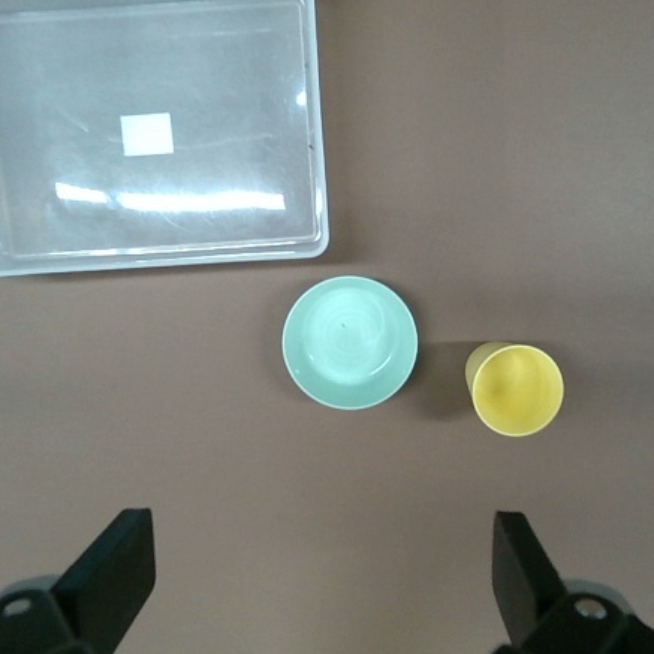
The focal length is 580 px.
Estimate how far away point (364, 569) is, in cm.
58.8
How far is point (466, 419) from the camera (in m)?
0.568
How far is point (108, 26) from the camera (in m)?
0.513
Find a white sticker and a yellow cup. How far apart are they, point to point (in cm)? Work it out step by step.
White sticker: pixel (147, 133), depth ≈ 52.7 cm
Yellow cup: pixel (515, 383), depth ≈ 52.8 cm
Offset across the image ≈ 40.6 cm
Depth offset = 52.8 - 52.7 = 0.1 cm
Straight-line distance = √(offset across the image² + depth offset²) = √(40.6² + 0.1²) = 40.6 cm
